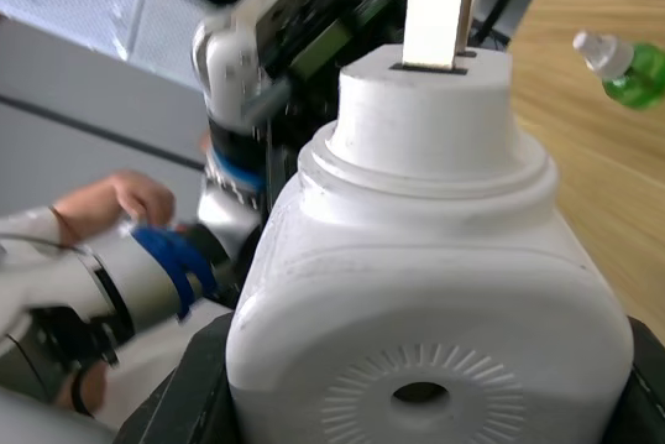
### If the image were cropped to keep only x >= width / 2, would the white cap at column 607, row 53 be cut out?
A) no B) yes
A) no

### A puck slides from the white cap at column 607, row 53 horizontally toward the right border of the image. Will it go over the image's central vertical line?
A) no B) yes
A) no

